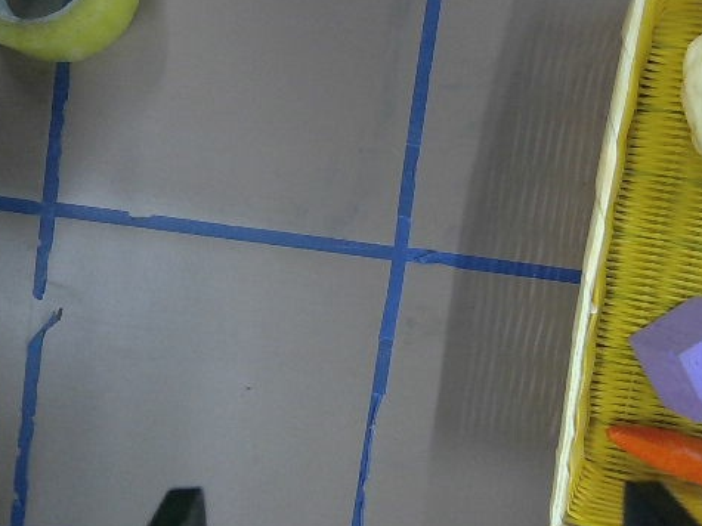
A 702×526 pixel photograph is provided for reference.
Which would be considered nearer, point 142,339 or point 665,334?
point 665,334

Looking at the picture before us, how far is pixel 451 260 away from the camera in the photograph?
19.10 inches

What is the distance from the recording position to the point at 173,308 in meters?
0.485

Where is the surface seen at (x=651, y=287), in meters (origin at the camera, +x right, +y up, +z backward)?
(0.211, -0.017, -0.482)

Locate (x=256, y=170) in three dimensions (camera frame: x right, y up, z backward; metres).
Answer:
(-0.066, 0.064, -0.476)

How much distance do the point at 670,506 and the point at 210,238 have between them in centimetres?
38.8

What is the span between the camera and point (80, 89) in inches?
18.44

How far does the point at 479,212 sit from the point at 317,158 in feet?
0.393

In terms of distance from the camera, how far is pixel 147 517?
0.501m

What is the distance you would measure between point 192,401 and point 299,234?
0.142 m

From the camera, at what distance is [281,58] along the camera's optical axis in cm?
46.8

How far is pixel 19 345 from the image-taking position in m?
0.486

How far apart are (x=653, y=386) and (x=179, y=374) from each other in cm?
33.4

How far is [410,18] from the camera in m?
0.466

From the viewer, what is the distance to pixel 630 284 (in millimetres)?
481

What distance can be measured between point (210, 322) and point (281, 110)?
0.515ft

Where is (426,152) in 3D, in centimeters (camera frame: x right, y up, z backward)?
(5.2, 7.7, -47.6)

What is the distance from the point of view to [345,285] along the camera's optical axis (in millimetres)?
485

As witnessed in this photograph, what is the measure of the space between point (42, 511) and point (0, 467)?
4.4cm

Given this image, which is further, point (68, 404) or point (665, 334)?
point (68, 404)
